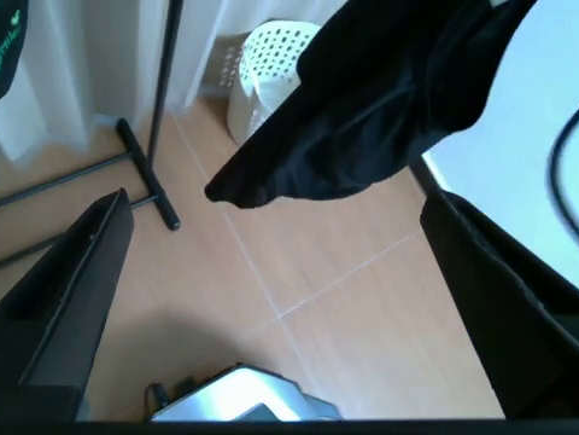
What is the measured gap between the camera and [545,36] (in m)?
1.181

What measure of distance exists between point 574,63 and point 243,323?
1.189m

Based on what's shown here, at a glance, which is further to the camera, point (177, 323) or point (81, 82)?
point (177, 323)

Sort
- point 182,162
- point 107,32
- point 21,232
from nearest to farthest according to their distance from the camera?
point 107,32 → point 21,232 → point 182,162

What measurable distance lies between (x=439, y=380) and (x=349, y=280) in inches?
18.46

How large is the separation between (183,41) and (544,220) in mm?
1264

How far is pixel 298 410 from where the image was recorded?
3.172 feet

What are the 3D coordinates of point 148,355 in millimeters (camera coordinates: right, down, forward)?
(-409, 401, 1117)

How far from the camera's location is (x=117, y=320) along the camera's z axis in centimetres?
111.0

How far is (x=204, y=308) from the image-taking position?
1.218m

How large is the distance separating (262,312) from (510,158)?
0.960 metres

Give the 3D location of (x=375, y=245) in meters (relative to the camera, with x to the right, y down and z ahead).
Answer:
(0.316, 0.106, 1.532)

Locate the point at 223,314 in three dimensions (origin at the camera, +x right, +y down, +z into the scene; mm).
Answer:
(-210, 304, 1235)

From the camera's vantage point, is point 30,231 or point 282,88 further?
point 282,88

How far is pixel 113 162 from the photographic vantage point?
1240mm

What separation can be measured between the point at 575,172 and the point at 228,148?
1082 millimetres

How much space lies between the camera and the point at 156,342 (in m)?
1.134

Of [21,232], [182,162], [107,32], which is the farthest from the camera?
[182,162]

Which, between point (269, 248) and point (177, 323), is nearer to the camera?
point (177, 323)

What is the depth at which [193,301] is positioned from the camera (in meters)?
1.213

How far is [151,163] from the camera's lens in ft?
3.847

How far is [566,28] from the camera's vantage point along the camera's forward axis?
114.1 centimetres

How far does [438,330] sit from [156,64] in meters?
1.334
